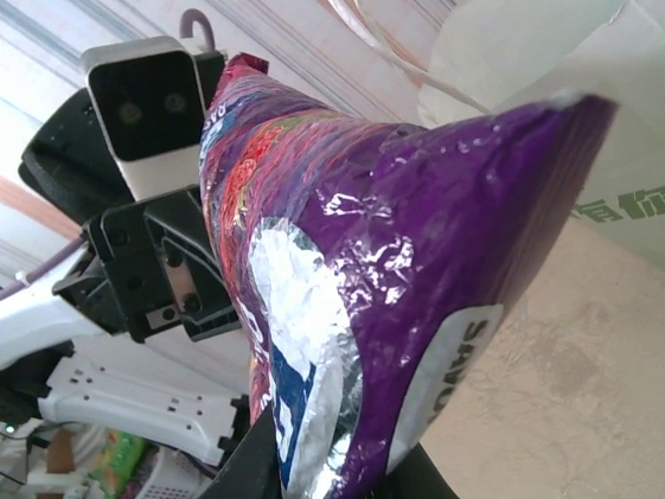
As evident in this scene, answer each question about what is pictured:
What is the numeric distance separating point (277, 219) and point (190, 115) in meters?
0.149

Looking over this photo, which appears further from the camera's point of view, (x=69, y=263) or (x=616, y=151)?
(x=69, y=263)

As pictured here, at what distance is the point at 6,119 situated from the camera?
0.667m

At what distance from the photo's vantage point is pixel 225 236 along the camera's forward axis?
9.6cm

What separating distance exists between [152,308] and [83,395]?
313 millimetres

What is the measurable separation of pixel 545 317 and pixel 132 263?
1.230 feet

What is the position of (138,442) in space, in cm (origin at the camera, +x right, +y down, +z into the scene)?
(-38.8, 38.5, 91.0)

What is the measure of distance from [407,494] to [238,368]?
0.837 meters

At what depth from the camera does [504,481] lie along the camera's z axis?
0.379m

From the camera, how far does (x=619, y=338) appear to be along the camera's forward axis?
36.7 cm

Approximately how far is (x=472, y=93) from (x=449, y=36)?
36mm

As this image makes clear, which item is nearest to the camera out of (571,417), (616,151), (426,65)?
(616,151)

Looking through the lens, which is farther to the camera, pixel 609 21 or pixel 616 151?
pixel 616 151

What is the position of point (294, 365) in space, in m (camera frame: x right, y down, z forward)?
(-0.005, 0.017, 0.067)

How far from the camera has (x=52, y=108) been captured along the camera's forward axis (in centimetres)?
67.2

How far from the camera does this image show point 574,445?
1.145ft

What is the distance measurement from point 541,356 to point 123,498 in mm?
831

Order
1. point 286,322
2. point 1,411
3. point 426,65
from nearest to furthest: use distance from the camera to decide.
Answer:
1. point 286,322
2. point 1,411
3. point 426,65

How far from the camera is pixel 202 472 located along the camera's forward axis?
0.862 meters

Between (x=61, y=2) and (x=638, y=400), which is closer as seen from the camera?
(x=638, y=400)

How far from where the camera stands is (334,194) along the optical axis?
6.3 centimetres

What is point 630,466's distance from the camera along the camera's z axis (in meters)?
0.311

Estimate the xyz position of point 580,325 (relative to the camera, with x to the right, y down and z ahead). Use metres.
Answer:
(0.214, 0.066, 0.403)
